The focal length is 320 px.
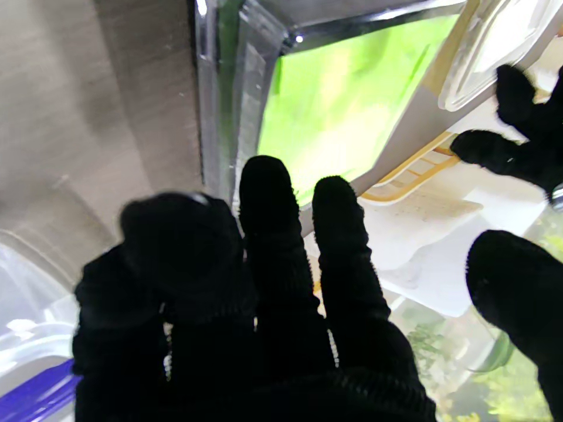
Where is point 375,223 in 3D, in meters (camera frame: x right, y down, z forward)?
(0.125, 0.017, 0.433)

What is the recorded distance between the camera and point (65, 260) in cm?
18.5

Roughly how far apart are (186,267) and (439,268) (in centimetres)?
37.2

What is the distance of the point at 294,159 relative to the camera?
6.84 inches

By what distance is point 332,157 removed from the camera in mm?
198

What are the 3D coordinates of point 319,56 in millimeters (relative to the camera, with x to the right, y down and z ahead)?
(15, -62, 128)

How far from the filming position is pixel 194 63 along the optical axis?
15.4cm

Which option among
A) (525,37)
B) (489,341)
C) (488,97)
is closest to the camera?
(525,37)

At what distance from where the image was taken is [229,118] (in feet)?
0.485

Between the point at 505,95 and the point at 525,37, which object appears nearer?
the point at 505,95

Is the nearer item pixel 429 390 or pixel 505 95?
pixel 505 95

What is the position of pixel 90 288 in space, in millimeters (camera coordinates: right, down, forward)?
(-47, 19, 78)

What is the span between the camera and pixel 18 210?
0.473 ft

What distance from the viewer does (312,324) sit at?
10.4 centimetres

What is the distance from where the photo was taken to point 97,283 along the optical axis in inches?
3.10

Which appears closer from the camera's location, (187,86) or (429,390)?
(187,86)

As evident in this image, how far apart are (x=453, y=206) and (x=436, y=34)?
31.3 centimetres

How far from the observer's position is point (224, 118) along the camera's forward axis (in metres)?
0.148

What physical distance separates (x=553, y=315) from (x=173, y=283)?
9.4 cm

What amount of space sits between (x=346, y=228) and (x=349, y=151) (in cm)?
9.4

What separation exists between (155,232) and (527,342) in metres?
0.099

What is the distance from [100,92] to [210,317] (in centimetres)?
10.9

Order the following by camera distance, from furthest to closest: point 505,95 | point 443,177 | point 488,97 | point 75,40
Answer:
1. point 488,97
2. point 443,177
3. point 505,95
4. point 75,40
